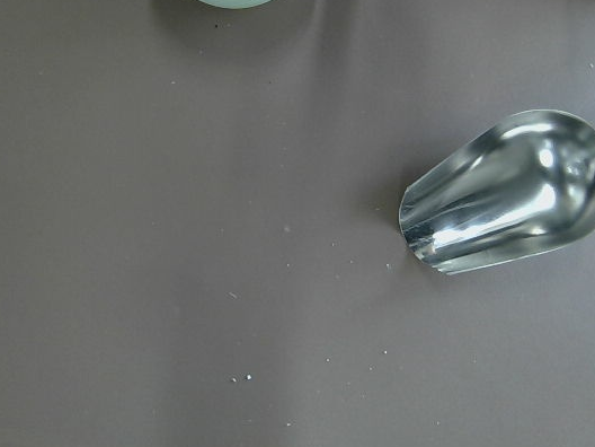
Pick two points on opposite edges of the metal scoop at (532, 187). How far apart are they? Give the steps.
Real span ~ 9.9 cm
Edge pixels: (514, 114), (548, 249)
Apparent span = sqrt((548 - 514)**2 + (249 - 114)**2) = 139 px
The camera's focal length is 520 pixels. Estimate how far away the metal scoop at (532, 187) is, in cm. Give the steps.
Depth = focal length * real span / apparent span = 520 * 9.9 / 139 = 37.0 cm
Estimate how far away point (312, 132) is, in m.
0.41
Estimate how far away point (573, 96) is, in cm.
40.9
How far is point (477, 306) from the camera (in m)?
0.39
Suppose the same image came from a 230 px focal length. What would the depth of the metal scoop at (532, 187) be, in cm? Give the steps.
Depth = focal length * real span / apparent span = 230 * 9.9 / 139 = 16.4 cm
